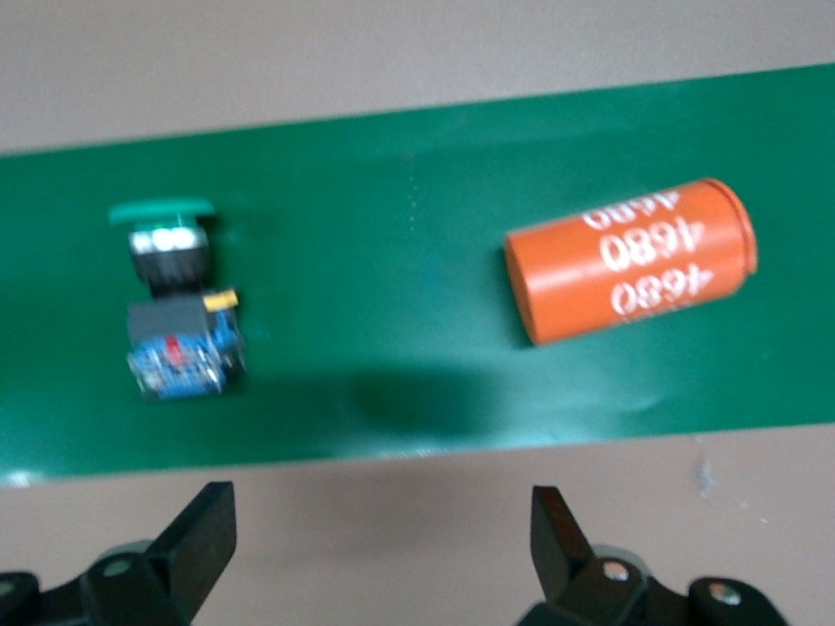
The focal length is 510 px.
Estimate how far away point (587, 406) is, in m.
0.21
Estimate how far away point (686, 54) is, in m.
0.27
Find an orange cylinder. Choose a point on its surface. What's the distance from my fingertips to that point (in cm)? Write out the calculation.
Where the fingertips would meet: pixel (387, 498), depth ≈ 16.4 cm
Orange cylinder: pixel (629, 261), depth ≈ 17.9 cm
Ahead = object depth - fingertip depth = 17.9 - 16.4 = 1.5 cm
Right of the fingertips ≈ 8.5 cm
Down from the fingertips ≈ -7.9 cm
Straight-line distance = √(ahead² + right² + down²) = √(1.5² + 8.5² + (-7.9)²) = 11.7 cm
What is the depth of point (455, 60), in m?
0.28
